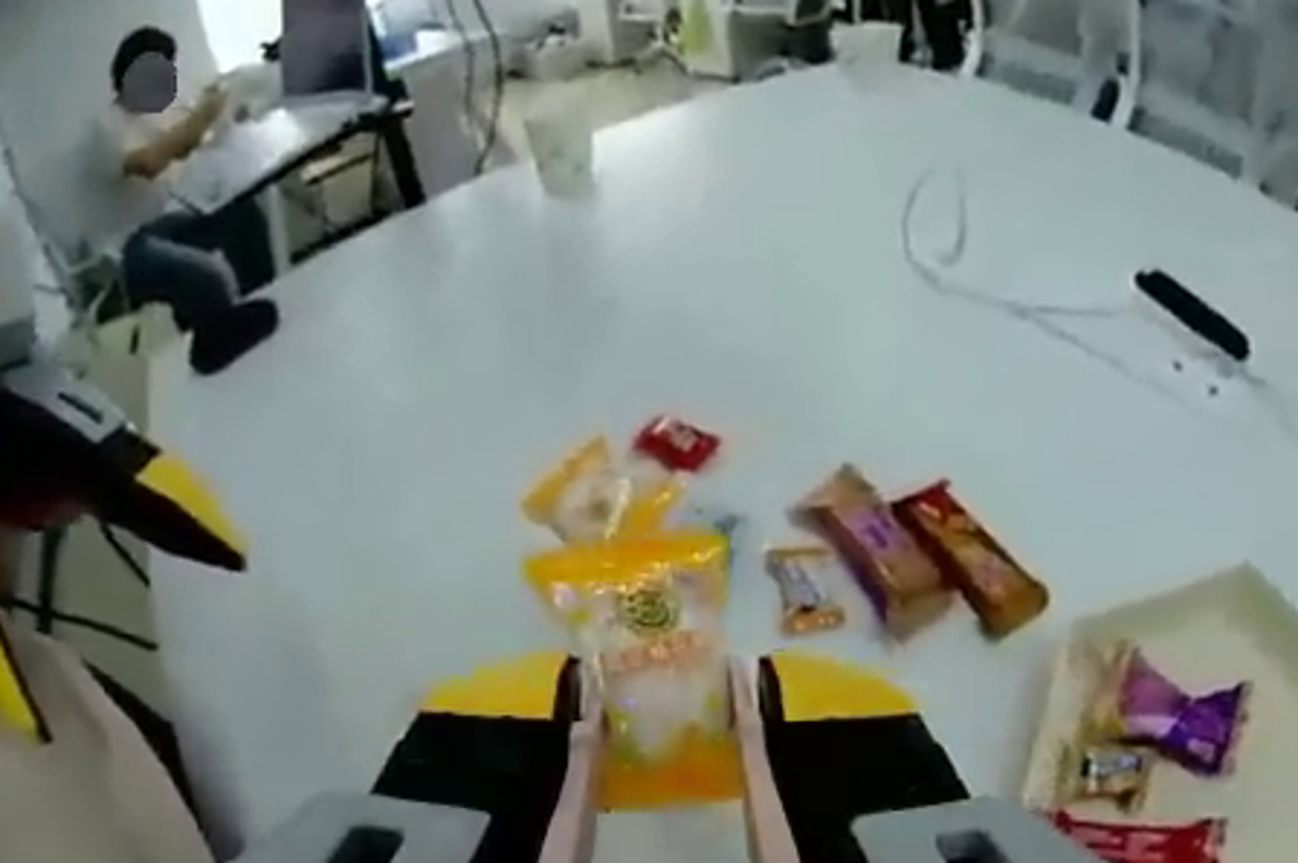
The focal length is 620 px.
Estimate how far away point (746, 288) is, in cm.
43.3
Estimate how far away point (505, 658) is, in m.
0.238
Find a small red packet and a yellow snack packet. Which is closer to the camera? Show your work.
Small red packet: pixel (676, 444), depth ~ 30.9 cm
Yellow snack packet: pixel (586, 496), depth ~ 27.6 cm
Depths: 27.6 < 30.9
Answer: yellow snack packet
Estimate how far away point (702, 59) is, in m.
3.710
